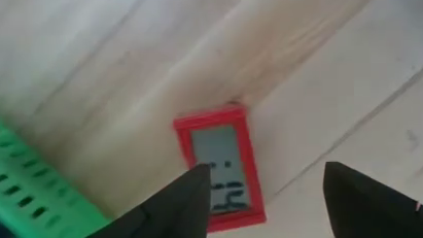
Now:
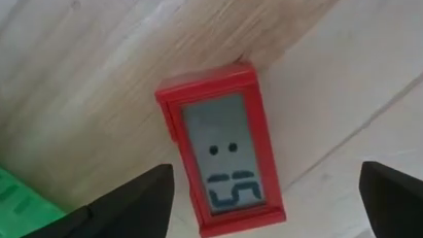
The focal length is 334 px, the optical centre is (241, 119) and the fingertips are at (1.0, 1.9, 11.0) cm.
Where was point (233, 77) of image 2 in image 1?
[227, 113]
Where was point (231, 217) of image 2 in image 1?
[224, 218]
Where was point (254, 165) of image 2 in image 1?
[243, 178]
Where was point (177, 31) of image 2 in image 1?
[190, 80]
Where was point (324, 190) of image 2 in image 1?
[299, 200]
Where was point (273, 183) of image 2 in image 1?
[256, 193]
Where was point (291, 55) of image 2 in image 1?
[271, 98]
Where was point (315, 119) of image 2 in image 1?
[290, 145]
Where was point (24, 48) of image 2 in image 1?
[84, 90]
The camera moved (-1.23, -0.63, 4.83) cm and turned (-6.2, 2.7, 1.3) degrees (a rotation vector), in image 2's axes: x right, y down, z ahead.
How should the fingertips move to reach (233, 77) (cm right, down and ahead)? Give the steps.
In image 1: (227, 113)
Lens distortion: small
Corrected for the turn = (227, 113) rotated by (6.2, -2.7, -1.3) degrees = (210, 77)
Parallax in x = 210 - 233 = -23 px
Pixels from centre = 210 - 241 = -31 px
Depth = (focal length · move right - pixels from centre · move ahead) / parallax = (334 · (-1.23) - (-31) · 4.83) / (-23) = (-410.82 - (-149.73)) / (-23) = -261.09 / (-23) = 11.4 cm
Right of the camera = (x - centre x) · depth / focal length = (233 - 241) · 11.4 / 334 = -0.3 cm
Down from the camera = (y - centre y) · depth / focal length = (77 - 119) · 11.4 / 334 = -1.4 cm
From the fingertips = (right, down, depth) - fingertips = (-0.3, -1.4, 11.4) - (1.0, 1.9, 11.0) = (-1.3, -3.3, 0.4) cm
Is that point where the fingertips would close? no
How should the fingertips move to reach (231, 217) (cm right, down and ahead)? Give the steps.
In image 1: (224, 218)
Lens distortion: small
Corrected for the turn = (224, 218) rotated by (6.2, -2.7, -1.3) degrees = (211, 181)
Parallax in y = 181 - 217 = -36 px
Pixels from centre = 181 - 119 = 62 px
Depth = (focal length · move down - pixels from centre · move ahead) / parallax = (334 · (-0.63) - 62 · 4.83) / (-36) = (-210.42 - 299.46) / (-36) = -509.88 / (-36) = 14.2 cm
Right of the camera = (x - centre x) · depth / focal length = (231 - 241) · 14.2 / 334 = -0.4 cm
Down from the camera = (y - centre y) · depth / focal length = (217 - 119) · 14.2 / 334 = 4.2 cm
From the fingertips = (right, down, depth) - fingertips = (-0.4, 4.2, 14.2) - (1.0, 1.9, 11.0) = (-1.4, 2.3, 3.2) cm
Is that point where the fingertips would close? no
